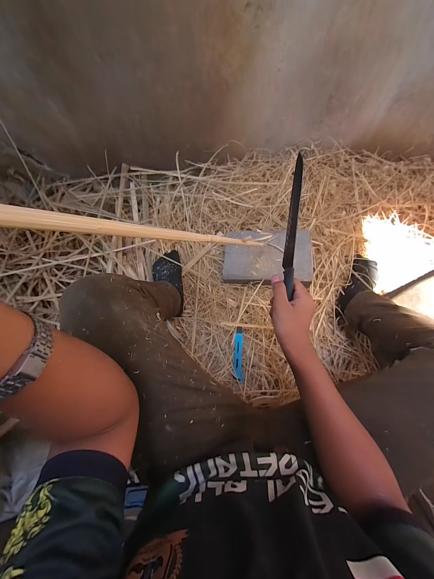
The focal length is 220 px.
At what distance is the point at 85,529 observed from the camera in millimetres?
176

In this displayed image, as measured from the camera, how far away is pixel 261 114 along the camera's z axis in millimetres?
768

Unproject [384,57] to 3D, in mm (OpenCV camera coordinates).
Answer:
(460, -636, 617)

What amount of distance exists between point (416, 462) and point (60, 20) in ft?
3.94

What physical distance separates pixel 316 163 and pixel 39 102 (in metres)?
0.99

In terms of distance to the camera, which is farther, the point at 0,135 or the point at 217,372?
the point at 0,135

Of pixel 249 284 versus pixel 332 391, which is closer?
pixel 332 391

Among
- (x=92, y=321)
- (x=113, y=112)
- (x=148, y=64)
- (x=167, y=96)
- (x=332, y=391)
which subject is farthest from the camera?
(x=113, y=112)

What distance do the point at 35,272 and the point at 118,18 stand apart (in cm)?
79.2

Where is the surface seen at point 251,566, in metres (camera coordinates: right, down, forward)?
(0.027, 0.214, 0.171)

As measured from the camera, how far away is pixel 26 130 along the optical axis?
84.5 cm

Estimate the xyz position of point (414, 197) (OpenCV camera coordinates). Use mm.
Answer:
(754, -349, 851)

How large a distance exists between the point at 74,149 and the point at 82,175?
12.5 cm

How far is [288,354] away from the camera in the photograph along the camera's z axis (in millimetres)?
366

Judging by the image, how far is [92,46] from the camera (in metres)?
0.64

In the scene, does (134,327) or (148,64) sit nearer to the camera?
(134,327)

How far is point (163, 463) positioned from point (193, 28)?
96.3 cm

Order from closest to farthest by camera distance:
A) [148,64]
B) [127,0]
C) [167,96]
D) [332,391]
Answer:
1. [332,391]
2. [127,0]
3. [148,64]
4. [167,96]

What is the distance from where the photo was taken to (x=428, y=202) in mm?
839

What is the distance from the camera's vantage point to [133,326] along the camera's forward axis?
317mm

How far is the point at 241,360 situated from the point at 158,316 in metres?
0.38

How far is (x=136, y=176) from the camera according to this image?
37.41 inches

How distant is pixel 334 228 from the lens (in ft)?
2.62
